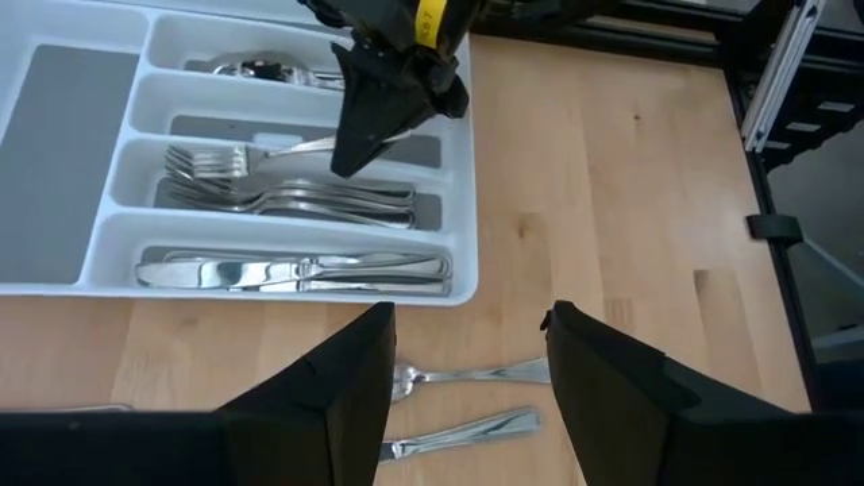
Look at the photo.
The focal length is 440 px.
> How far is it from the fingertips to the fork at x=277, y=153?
0.283 m
